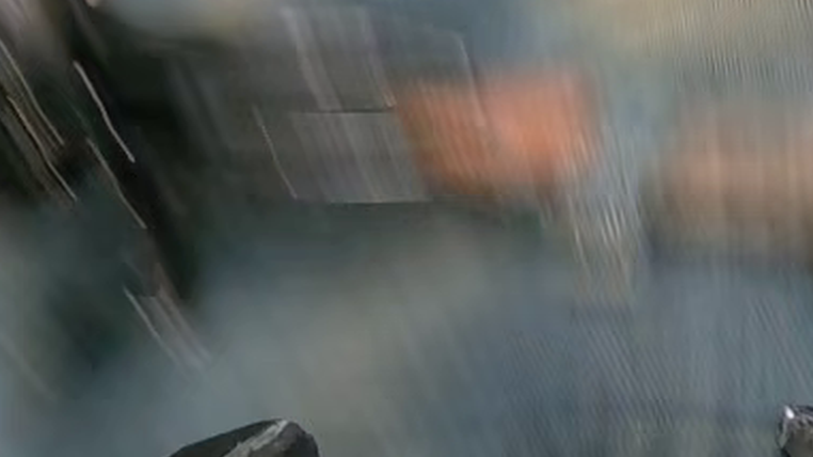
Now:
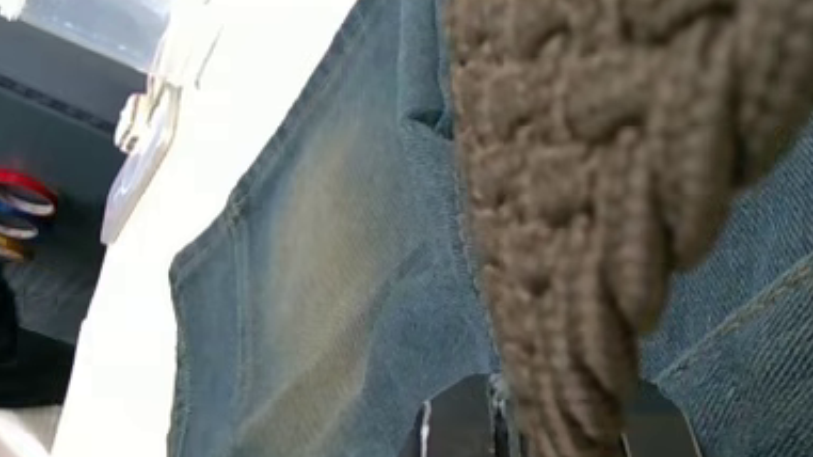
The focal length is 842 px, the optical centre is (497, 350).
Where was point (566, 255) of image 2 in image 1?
moved
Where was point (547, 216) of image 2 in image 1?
moved
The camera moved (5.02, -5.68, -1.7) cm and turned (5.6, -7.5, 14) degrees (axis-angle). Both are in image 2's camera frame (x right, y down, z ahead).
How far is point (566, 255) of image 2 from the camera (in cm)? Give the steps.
Same point in image 1: it moved, so can't triangulate
Depth by eye ≈ 5.8 cm
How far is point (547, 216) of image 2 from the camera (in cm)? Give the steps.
Same point in image 1: it moved, so can't triangulate
Depth by eye ≈ 5.9 cm
